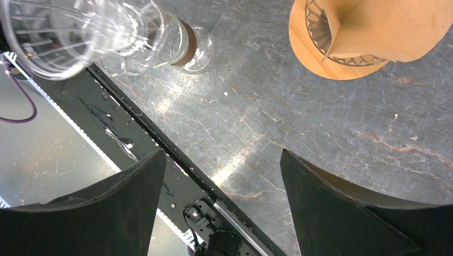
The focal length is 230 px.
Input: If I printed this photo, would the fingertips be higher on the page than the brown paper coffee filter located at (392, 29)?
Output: No.
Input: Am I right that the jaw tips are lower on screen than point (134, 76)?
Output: Yes.
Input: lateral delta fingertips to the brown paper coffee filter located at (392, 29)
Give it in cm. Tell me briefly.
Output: From here, 15.1 cm right.
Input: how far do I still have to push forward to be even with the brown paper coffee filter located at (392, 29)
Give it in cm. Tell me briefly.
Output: 11.4 cm or so.
